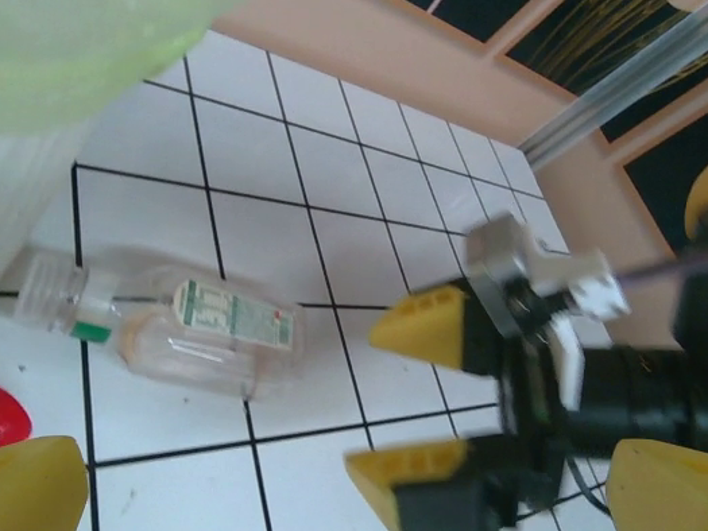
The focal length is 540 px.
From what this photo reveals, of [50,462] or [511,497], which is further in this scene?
[511,497]

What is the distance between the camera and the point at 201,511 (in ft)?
0.989

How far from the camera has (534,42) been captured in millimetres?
695

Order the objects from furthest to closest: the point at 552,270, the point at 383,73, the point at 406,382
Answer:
the point at 383,73
the point at 406,382
the point at 552,270

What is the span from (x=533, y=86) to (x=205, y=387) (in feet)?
2.184

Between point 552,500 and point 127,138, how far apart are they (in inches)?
14.32

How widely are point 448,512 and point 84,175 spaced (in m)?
0.309

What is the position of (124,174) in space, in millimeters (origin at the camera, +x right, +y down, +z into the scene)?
(-166, -66, 380)

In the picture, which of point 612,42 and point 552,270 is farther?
point 612,42

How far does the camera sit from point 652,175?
2.597 feet

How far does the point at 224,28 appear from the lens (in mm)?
533

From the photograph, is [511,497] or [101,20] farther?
[511,497]

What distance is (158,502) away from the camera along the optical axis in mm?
290

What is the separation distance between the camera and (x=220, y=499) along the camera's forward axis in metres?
0.312

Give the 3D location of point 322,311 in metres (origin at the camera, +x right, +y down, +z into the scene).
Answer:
(-0.026, 0.038, 0.438)

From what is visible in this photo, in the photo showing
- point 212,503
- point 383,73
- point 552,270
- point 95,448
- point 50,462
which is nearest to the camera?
point 50,462

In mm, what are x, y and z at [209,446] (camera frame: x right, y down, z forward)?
(-89, 111, 323)

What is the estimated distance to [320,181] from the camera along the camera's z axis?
1.697 ft

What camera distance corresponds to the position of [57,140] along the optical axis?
177 mm

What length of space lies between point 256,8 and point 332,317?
32.1 centimetres

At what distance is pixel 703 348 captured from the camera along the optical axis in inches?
9.05

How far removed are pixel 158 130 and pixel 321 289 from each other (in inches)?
7.21

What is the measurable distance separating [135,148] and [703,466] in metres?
0.401
